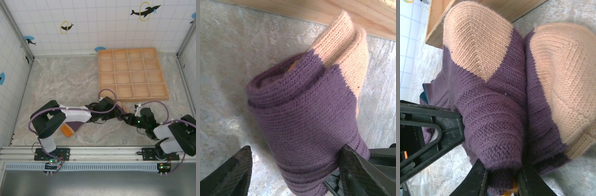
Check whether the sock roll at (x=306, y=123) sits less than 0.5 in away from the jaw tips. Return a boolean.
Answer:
False
